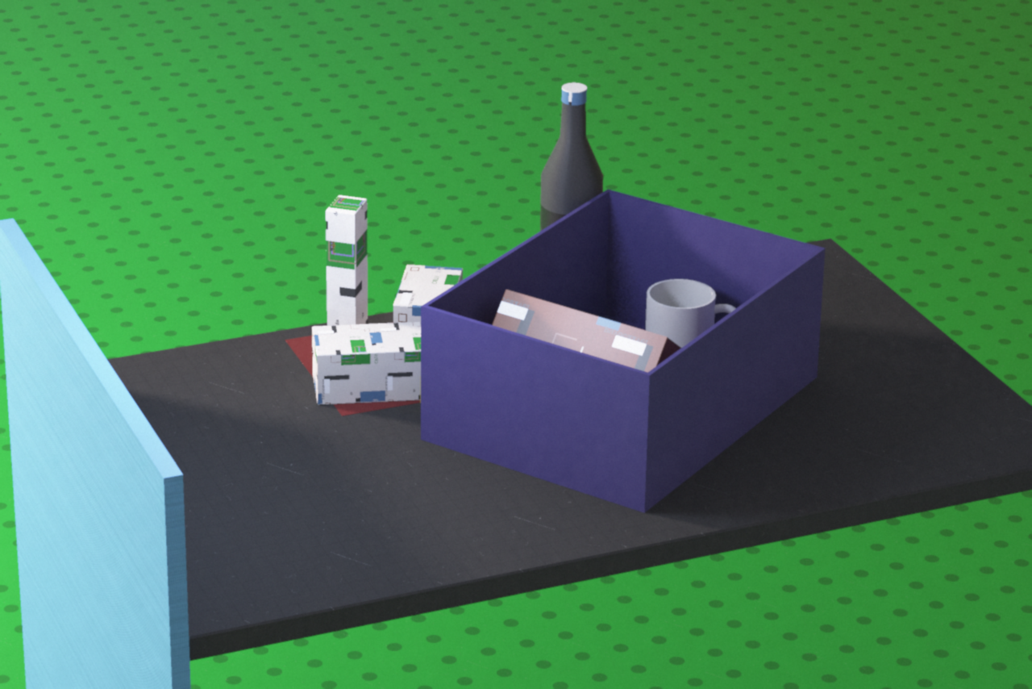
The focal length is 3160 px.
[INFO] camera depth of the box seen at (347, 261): 374cm
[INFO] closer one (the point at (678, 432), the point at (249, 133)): the point at (678, 432)
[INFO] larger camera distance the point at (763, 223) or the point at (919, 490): the point at (763, 223)
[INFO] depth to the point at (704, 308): 374cm
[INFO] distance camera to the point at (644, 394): 343cm
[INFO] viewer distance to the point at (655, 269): 386cm
